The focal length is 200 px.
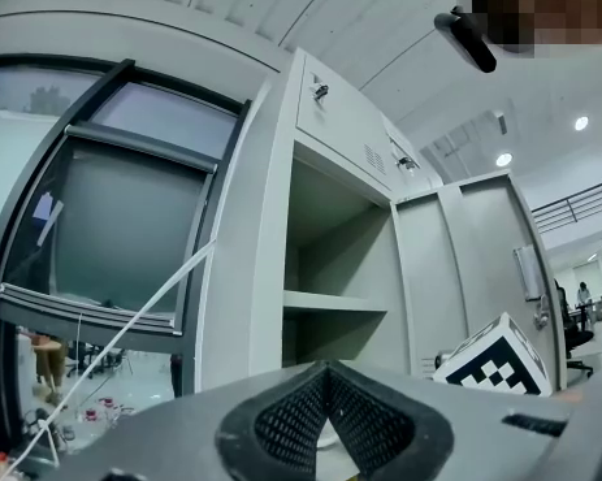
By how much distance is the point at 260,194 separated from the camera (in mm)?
231

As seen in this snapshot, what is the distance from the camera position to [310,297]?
0.263m

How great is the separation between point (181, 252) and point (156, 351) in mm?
432

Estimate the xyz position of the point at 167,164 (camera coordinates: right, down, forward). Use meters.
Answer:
(-0.706, -0.413, 0.930)

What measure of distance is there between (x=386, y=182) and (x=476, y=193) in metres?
0.192

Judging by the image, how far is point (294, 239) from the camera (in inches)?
25.74

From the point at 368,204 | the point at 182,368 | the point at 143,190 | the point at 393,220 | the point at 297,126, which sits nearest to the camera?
the point at 297,126

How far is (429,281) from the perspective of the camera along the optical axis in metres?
0.304

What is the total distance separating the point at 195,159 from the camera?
94.9cm

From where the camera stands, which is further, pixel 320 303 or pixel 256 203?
pixel 320 303

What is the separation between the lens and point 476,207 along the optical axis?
0.293 meters

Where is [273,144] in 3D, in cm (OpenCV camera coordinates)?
(-3.7, -12.8, 25.4)

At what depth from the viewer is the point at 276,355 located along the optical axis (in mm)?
155

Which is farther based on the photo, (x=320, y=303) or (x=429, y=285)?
(x=429, y=285)

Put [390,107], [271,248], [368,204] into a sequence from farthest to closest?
[390,107], [368,204], [271,248]

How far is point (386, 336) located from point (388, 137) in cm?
58.0

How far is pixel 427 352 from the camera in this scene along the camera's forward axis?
26.1cm

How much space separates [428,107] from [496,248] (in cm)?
190.6

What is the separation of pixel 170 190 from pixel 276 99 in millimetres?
800

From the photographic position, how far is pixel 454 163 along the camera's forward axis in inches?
162.25

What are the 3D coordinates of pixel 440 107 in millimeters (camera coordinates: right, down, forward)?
(1165, -1214, 1326)

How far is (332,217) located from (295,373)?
464mm

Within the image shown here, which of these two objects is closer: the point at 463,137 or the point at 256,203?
the point at 256,203
